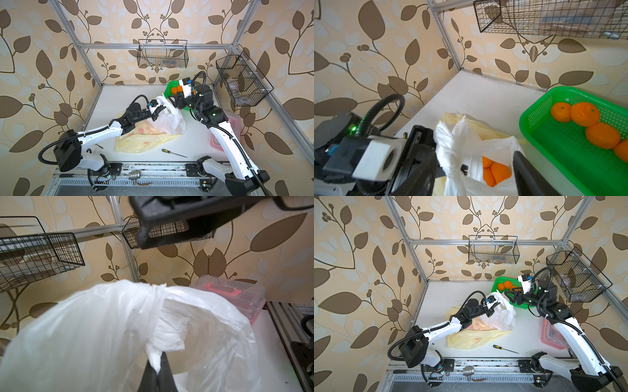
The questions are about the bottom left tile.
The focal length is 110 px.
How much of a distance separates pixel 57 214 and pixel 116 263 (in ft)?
0.993

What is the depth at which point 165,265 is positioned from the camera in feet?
2.199

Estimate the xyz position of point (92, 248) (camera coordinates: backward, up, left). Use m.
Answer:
(-0.537, 0.203, 0.306)

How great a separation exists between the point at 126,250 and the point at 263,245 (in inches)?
26.36

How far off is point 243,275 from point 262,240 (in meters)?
0.142

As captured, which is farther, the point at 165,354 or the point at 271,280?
the point at 271,280

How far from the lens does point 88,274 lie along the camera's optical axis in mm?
529

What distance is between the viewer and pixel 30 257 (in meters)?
0.356

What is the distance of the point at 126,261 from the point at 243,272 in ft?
2.111

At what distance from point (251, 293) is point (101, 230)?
68.2 centimetres

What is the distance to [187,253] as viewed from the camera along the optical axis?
0.579 metres

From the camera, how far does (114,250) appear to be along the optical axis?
2.116 feet

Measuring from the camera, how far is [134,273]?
0.782m

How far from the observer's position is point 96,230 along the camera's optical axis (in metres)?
0.521

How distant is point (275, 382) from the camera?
283 millimetres

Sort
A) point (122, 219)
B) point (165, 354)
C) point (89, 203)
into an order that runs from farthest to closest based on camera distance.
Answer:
point (122, 219) > point (89, 203) > point (165, 354)

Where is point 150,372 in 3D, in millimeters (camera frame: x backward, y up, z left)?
(-69, -45, 4)

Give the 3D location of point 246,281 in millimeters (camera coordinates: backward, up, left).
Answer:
(-519, 53, -414)

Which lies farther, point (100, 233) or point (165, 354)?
point (100, 233)

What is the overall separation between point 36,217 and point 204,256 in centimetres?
65.2

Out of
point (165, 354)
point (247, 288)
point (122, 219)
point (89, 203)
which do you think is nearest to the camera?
point (165, 354)

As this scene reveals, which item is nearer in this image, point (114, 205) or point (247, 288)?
point (247, 288)

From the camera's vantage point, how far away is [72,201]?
450 mm
